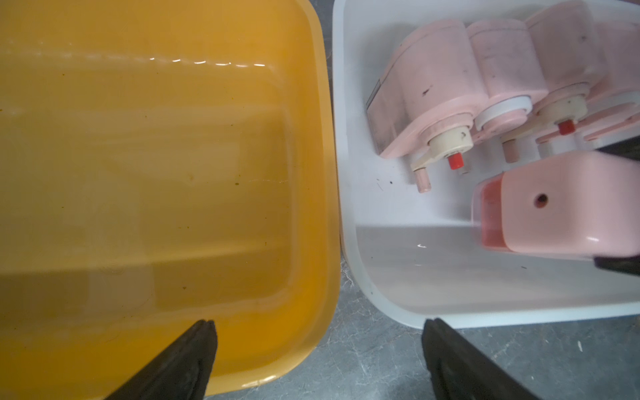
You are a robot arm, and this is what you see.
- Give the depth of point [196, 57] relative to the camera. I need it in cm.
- 20.5 centimeters
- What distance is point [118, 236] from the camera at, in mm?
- 177 millimeters
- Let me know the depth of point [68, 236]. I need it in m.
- 0.172 meters
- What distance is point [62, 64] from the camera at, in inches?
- 7.5 inches
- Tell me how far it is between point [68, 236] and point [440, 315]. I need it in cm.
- 27.1 centimeters
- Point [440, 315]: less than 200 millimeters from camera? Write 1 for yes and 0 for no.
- 1
